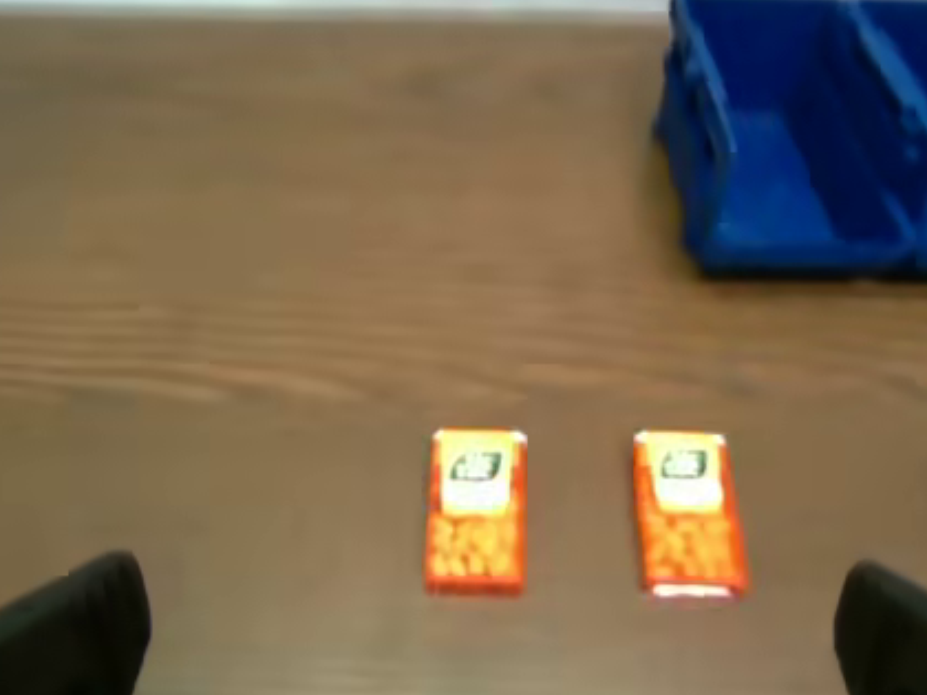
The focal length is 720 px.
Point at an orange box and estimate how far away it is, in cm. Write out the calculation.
Position in the image: (685, 501)
Edges: (681, 434), (697, 594)
Span in the image = √((697 − 681)² + (594 − 434)²) = 161 px
Actual span ≈ 6.2 cm
Distance = focal length × actual span / span in the image = 720 × 6.2 / 161 = 27.7 cm
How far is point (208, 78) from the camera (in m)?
0.48
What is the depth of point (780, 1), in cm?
40.8
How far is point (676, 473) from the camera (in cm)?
28.6
